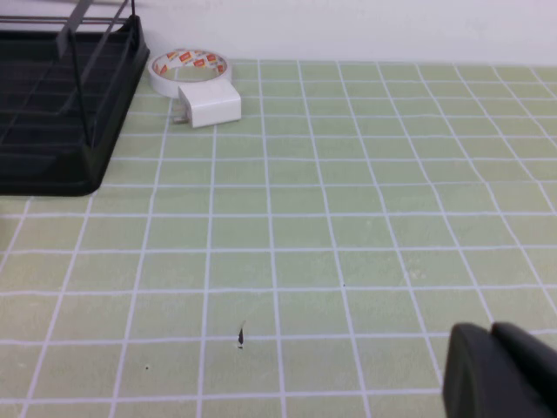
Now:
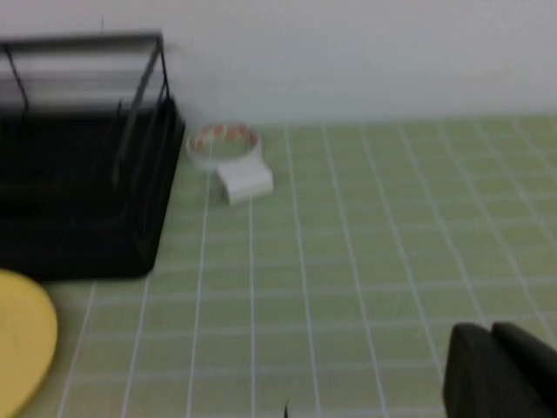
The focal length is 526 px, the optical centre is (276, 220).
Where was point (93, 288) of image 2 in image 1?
[29, 202]
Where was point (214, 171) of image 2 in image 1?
[176, 96]
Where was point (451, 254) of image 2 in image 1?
[428, 187]
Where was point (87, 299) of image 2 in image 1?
[21, 211]
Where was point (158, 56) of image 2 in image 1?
out of view
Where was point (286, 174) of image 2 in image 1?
[255, 104]
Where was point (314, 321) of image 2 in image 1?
[277, 244]
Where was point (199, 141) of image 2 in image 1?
[164, 66]
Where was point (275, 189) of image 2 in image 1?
[243, 117]
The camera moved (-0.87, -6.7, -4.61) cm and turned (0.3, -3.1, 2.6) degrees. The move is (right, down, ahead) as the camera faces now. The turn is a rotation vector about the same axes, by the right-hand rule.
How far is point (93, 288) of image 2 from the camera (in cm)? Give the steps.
Same point in image 1: (29, 202)
Lens distortion: small
Corrected for the turn = (29, 202) rotated by (-0.3, 3.1, -2.6) degrees = (62, 215)
Shift in y = 215 − 288 = -73 px
Pixels from centre = 215 − 220 = -5 px
Depth = (focal length × move down − pixels from centre × move ahead) / shift = (526 × (-6.7) − (-5) × (-4.61)) / (-73) = (-3524.2 − 23.05) / (-73) = -3547.25 / (-73) = 48.6 cm
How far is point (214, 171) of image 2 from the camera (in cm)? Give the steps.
Same point in image 1: (176, 96)
Lens distortion: small
Corrected for the turn = (176, 96) rotated by (-0.3, 3.1, -2.6) degrees = (200, 104)
Shift in y = 104 − 171 = -67 px
Pixels from centre = 104 − 220 = -116 px
Depth = (focal length × move down − pixels from centre × move ahead) / shift = (526 × (-6.7) − (-116) × (-4.61)) / (-67) = (-3524.2 − 534.76) / (-67) = -4058.96 / (-67) = 60.6 cm
